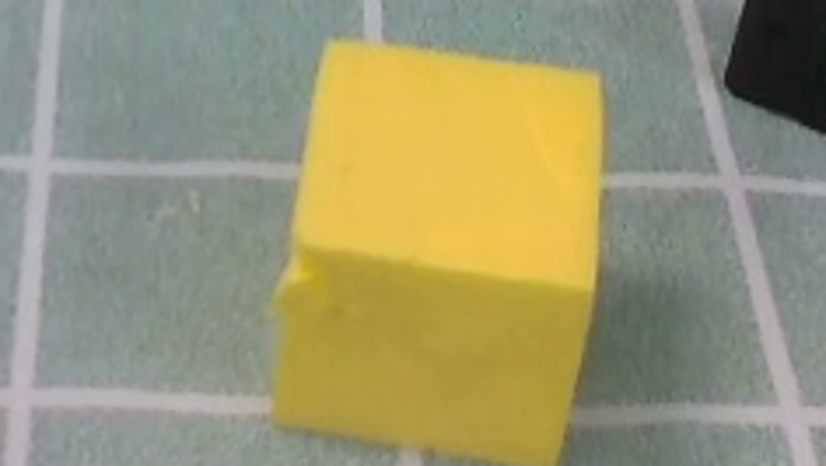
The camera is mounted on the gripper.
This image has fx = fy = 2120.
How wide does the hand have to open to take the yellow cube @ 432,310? 3.4 centimetres
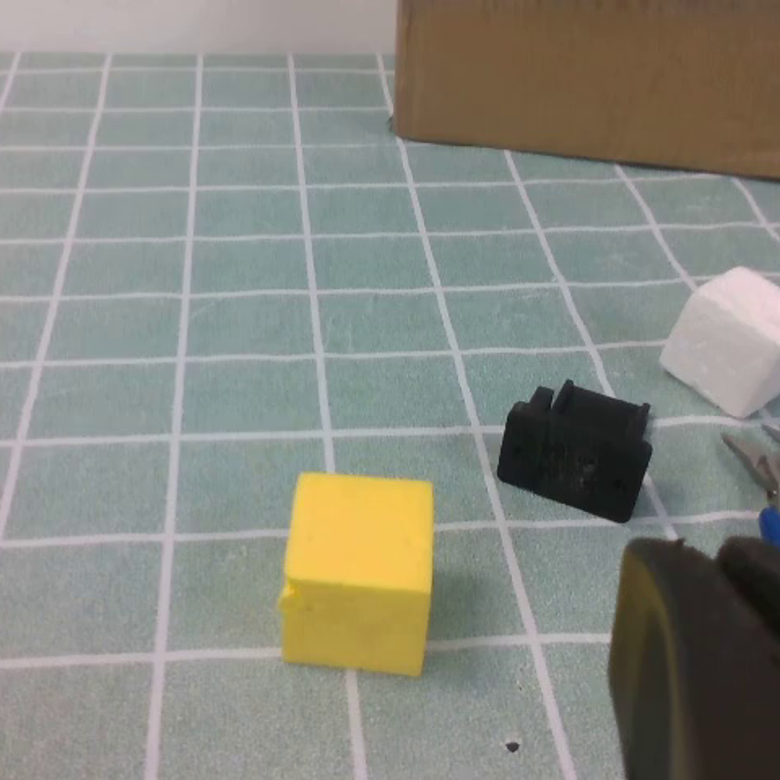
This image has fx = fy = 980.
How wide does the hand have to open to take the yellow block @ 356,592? 3.4 centimetres
